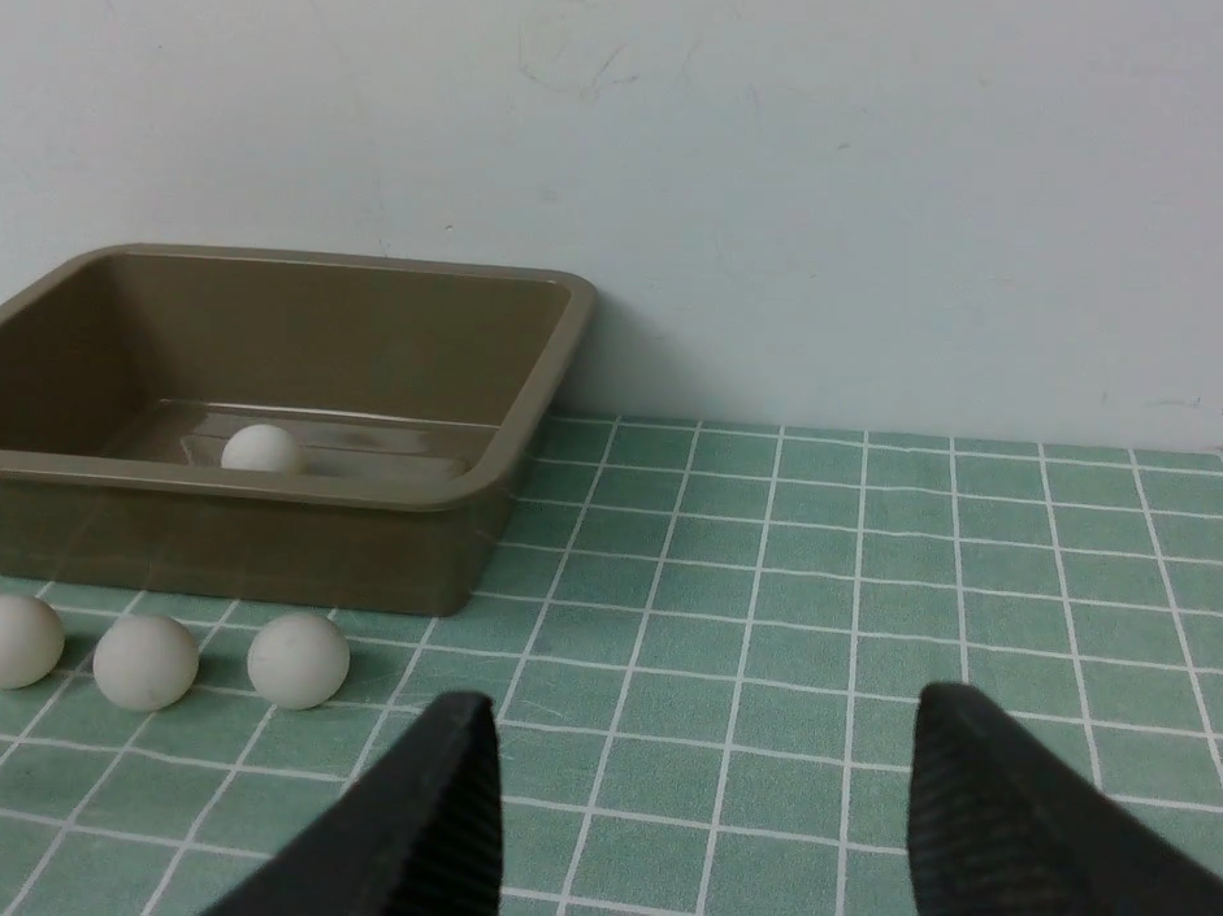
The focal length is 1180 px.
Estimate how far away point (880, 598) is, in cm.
57.2
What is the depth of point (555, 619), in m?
0.570
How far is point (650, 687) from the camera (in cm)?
52.8
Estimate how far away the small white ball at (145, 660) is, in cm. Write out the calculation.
Real size ≈ 4.2 cm
Edges: (145, 616), (145, 711)
Apparent size = 711 - 616 = 95 px
Distance = focal length · real size / apparent size = 1180 · 4.2 / 95 = 52.2 cm
